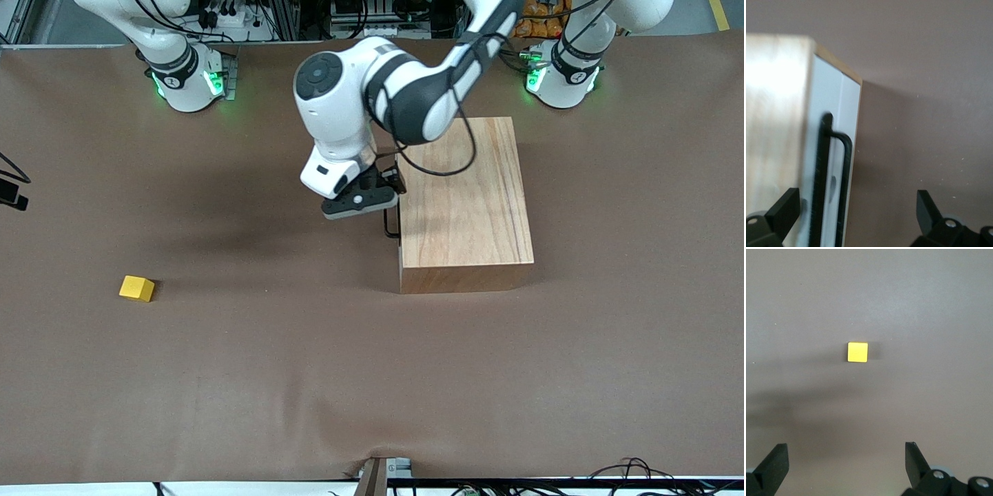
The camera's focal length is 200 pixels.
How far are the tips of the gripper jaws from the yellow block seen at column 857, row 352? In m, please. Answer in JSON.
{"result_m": 0.374}
